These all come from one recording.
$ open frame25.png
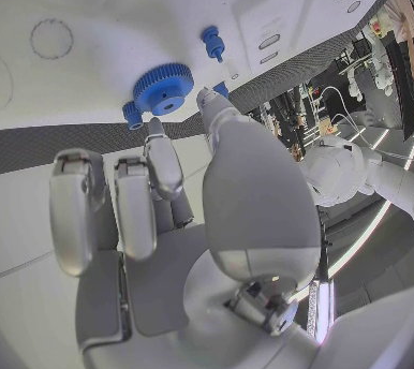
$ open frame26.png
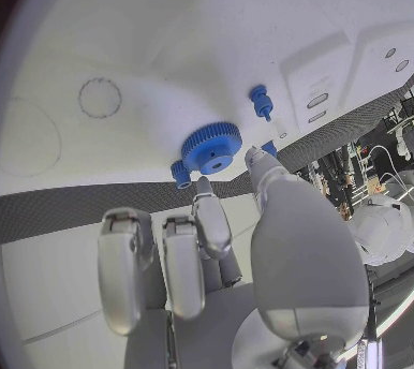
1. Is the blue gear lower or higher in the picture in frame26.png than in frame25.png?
lower
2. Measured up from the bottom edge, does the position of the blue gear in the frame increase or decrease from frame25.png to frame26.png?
decrease
